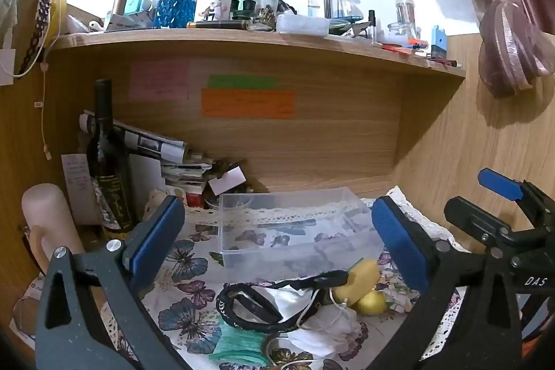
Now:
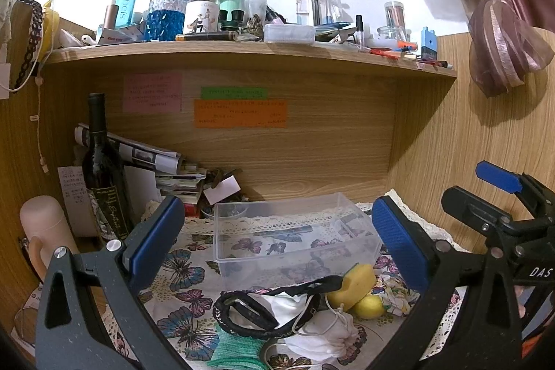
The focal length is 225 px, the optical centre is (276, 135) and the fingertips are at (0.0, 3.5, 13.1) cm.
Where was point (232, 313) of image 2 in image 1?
[236, 306]
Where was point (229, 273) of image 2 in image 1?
[232, 265]
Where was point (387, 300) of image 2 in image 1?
[390, 297]
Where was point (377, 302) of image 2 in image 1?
[380, 299]
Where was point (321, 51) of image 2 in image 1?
[334, 43]
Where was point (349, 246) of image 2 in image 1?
[353, 240]
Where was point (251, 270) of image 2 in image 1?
[254, 262]
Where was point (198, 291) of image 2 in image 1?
[201, 282]
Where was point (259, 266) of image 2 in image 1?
[263, 258]
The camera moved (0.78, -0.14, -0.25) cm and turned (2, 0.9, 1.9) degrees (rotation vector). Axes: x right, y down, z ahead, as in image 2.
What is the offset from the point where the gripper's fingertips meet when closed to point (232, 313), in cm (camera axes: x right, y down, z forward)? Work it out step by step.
Match in image 1: (236, 306)
Lens distortion: too large to triangulate
Depth by eye ≈ 18.7 cm
Right of the camera ≈ -4.9 cm
Down from the camera ≈ 19.6 cm
From the fingertips = (right, down, depth) - fingertips = (-4.9, 19.6, 18.7) - (0.0, 3.5, 13.1) = (-4.9, 16.1, 5.6) cm
Would closing now pinch that exact spot? no
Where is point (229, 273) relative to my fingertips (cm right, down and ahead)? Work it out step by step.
Match in image 1: (232, 265)
Lens distortion: too large to triangulate
Depth by eye ≈ 25.8 cm
Right of the camera ≈ -6.4 cm
Down from the camera ≈ 18.7 cm
From the fingertips = (right, down, depth) - fingertips = (-6.4, 18.7, 25.8) - (0.0, 3.5, 13.1) = (-6.4, 15.2, 12.7) cm
Would closing now pinch that exact spot? no
